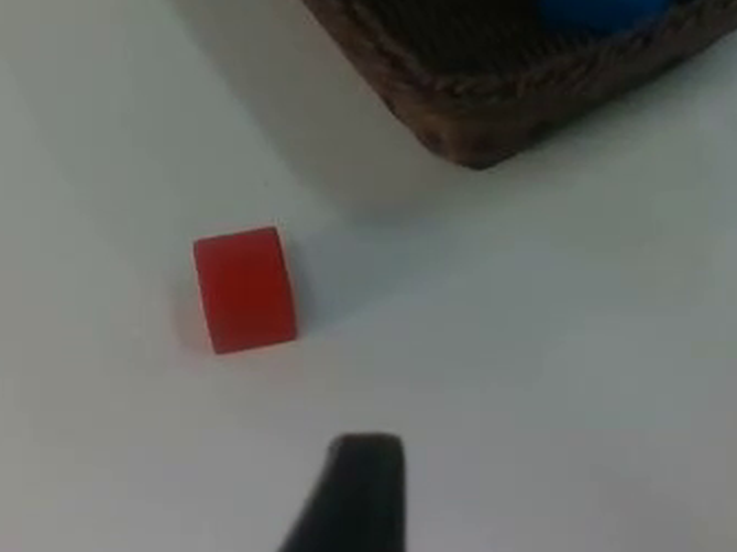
How much is the width of the small red block at (x=249, y=304)? Tell me briefly. It measures about 2.8 cm.
What is the depth value of the small red block at (x=249, y=304)? Tell me briefly. That's 43.4 cm.
